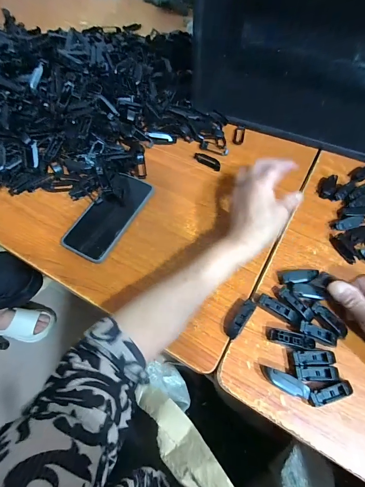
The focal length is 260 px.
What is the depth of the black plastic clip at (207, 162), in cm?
48.8
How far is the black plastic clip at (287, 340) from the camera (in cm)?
33.7
